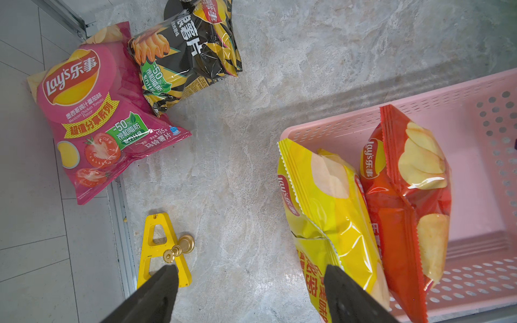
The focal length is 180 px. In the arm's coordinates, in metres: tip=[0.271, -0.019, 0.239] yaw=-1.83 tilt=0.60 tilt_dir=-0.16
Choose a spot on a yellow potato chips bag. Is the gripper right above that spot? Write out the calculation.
Yellow potato chips bag: pixel (320, 184)
Where the gripper would land: (260, 216)
Offset right in the image: about 0.055 m
Offset up in the image: about 0.046 m
Image right, in the arm's axes = (cos(yaw), sin(yaw)) = (cos(-1.83), sin(-1.83)) = (-0.256, -0.967)
Image up, in the arm's axes = (-sin(yaw), cos(yaw)) = (0.967, -0.256)
Move = offset right * image right + offset up * image up = 0.055 * (-0.256, -0.967) + 0.046 * (0.967, -0.256) = (0.030, -0.065) m
New position = tip + move = (0.271, -0.019) + (0.030, -0.065) = (0.301, -0.084) m
Distance to move = sqrt(0.030^2 + (-0.065)^2) = 0.072 m
Lined up (within 0.02 m)? 0.072 >= 0.02, so no
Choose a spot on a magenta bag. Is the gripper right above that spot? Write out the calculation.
Magenta bag: pixel (108, 130)
Where the gripper would land: (260, 216)
Offset right in the image: about -0.231 m
Offset up in the image: about 0.130 m
Image right, in the arm's axes = (cos(yaw), sin(yaw)) = (cos(-1.83), sin(-1.83)) = (-0.256, -0.967)
Image up, in the arm's axes = (-sin(yaw), cos(yaw)) = (0.967, -0.256)
Move = offset right * image right + offset up * image up = -0.231 * (-0.256, -0.967) + 0.130 * (0.967, -0.256) = (0.185, 0.190) m
New position = tip + move = (0.271, -0.019) + (0.185, 0.190) = (0.456, 0.171) m
Distance to move = sqrt(0.185^2 + 0.190^2) = 0.265 m
Lined up (within 0.02 m)? 0.265 >= 0.02, so no
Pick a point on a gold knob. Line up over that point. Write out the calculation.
Gold knob: pixel (184, 247)
Where the gripper would land: (260, 216)
Offset right in the image: about -0.130 m
Offset up in the image: about -0.047 m
Image right, in the arm's axes = (cos(yaw), sin(yaw)) = (cos(-1.83), sin(-1.83)) = (-0.256, -0.967)
Image up, in the arm's axes = (-sin(yaw), cos(yaw)) = (0.967, -0.256)
Move = offset right * image right + offset up * image up = -0.130 * (-0.256, -0.967) + (-0.047) * (0.967, -0.256) = (-0.012, 0.138) m
New position = tip + move = (0.271, -0.019) + (-0.012, 0.138) = (0.259, 0.119) m
Distance to move = sqrt((-0.012)^2 + 0.138^2) = 0.139 m
Lined up already (within 0.02 m)? 0.139 >= 0.02, so no
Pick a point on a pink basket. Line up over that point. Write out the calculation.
Pink basket: pixel (458, 118)
Where the gripper would land: (260, 216)
Offset right in the image: about 0.342 m
Offset up in the image: about 0.159 m
Image right, in the arm's axes = (cos(yaw), sin(yaw)) = (cos(-1.83), sin(-1.83)) = (-0.256, -0.967)
Image up, in the arm's axes = (-sin(yaw), cos(yaw)) = (0.967, -0.256)
Move = offset right * image right + offset up * image up = 0.342 * (-0.256, -0.967) + 0.159 * (0.967, -0.256) = (0.066, -0.371) m
New position = tip + move = (0.271, -0.019) + (0.066, -0.371) = (0.337, -0.390) m
Distance to move = sqrt(0.066^2 + (-0.371)^2) = 0.377 m
Lined up already (within 0.02 m)? 0.377 >= 0.02, so no
